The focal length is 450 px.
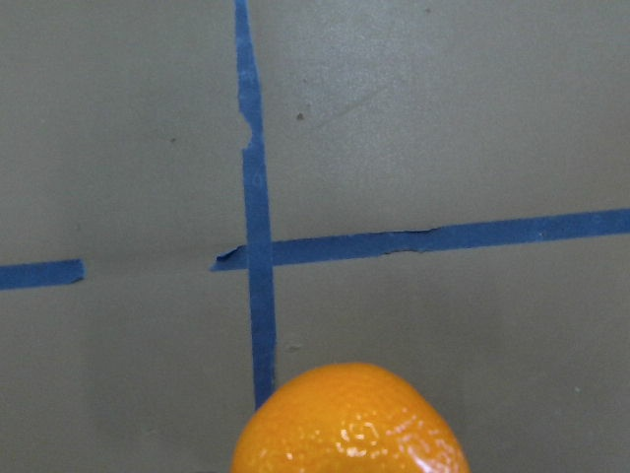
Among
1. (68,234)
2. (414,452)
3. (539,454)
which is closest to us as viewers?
(414,452)

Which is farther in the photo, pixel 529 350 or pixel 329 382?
pixel 529 350

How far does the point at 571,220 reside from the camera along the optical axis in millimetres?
182

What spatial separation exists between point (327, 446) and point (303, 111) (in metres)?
0.132

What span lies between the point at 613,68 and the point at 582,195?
0.059 m

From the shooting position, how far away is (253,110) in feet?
0.640

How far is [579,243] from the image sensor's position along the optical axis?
0.591 ft

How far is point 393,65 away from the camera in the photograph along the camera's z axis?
196 millimetres

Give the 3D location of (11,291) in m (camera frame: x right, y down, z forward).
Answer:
(-0.125, 0.023, 0.187)

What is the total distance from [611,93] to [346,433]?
0.176 m

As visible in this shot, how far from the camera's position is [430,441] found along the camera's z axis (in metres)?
0.124

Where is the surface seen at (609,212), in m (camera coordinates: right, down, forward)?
(0.117, -0.009, 0.182)

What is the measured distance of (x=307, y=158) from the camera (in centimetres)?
19.0

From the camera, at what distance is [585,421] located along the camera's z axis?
169 mm

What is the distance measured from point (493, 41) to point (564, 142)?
0.053 meters

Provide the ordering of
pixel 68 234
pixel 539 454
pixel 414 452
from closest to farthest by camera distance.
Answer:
pixel 414 452 < pixel 539 454 < pixel 68 234

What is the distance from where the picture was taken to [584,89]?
19.1 cm

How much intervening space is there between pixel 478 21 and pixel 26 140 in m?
0.204

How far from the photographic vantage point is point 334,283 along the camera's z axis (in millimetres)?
181

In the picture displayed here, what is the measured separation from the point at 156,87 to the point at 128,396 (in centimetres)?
12.9

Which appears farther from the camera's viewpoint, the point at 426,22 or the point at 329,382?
the point at 426,22

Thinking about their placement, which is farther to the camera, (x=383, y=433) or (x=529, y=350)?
(x=529, y=350)

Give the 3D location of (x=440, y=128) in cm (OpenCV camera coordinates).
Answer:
(5.2, -4.4, 19.0)
